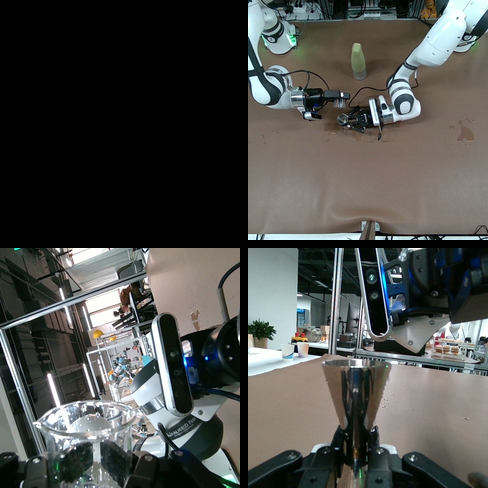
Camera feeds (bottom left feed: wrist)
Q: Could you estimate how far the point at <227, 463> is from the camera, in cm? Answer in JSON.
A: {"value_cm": 70.4}
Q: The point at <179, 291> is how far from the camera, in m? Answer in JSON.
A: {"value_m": 0.757}
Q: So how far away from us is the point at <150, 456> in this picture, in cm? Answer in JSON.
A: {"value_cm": 11.3}
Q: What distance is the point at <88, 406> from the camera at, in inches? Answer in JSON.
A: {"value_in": 5.3}
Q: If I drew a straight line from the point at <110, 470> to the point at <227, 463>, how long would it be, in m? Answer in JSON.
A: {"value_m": 0.780}
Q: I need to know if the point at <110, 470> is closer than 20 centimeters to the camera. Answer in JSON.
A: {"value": true}
